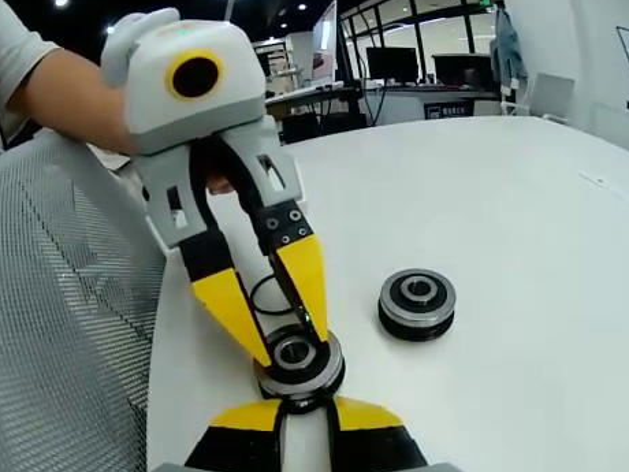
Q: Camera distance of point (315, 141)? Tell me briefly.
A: Along the camera's viewing axis, point (315, 141) is 619 millimeters out.
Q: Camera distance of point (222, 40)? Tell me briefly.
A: Along the camera's viewing axis, point (222, 40) is 90 millimeters out.
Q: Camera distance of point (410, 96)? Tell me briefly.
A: Along the camera's viewing axis, point (410, 96) is 1886 millimeters out.
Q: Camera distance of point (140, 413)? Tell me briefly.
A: Along the camera's viewing axis, point (140, 413) is 133 millimeters out.
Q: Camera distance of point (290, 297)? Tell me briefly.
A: Along the camera's viewing axis, point (290, 297) is 143 millimeters out.
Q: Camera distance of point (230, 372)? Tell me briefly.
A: Along the camera's viewing axis, point (230, 372) is 141 millimeters out.
